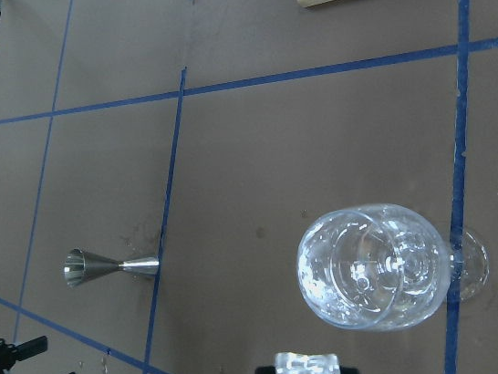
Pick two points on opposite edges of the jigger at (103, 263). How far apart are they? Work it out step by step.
Real span: about 12.3 cm
Edges: (64, 269), (155, 256)
Span in the image = sqrt((155 - 64)^2 + (269 - 256)^2) = 92 px
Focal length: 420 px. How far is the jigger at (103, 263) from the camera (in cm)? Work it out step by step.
Distance = focal length * real span / span in the image = 420 * 12.3 / 92 = 56.2 cm
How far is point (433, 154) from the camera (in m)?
0.402
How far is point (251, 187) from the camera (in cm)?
52.9
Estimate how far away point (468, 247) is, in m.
0.370
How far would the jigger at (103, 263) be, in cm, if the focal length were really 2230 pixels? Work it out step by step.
Distance = focal length * real span / span in the image = 2230 * 12.3 / 92 = 298.1 cm
